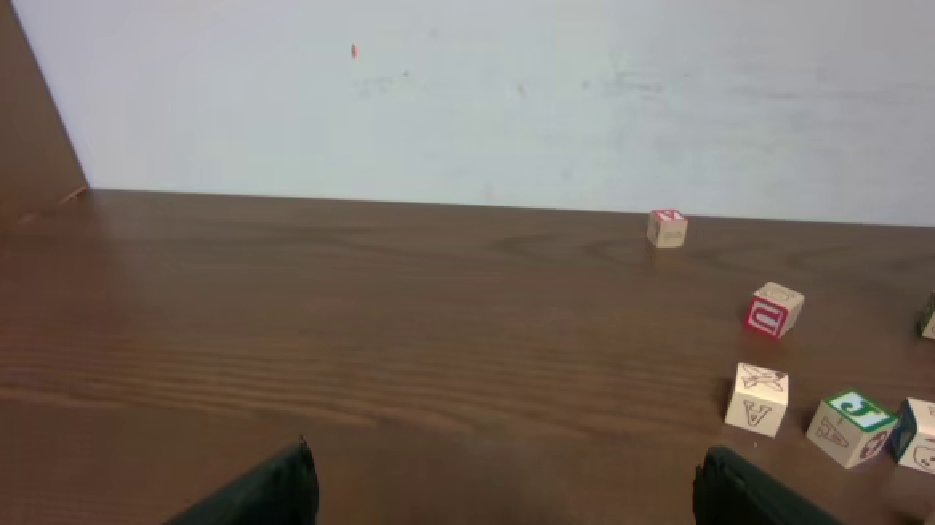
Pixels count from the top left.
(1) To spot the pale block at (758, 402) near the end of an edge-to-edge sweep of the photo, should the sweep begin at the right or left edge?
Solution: left
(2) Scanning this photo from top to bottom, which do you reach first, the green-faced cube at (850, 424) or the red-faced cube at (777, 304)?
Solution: the red-faced cube
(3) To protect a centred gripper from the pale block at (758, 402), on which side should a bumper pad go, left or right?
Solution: right
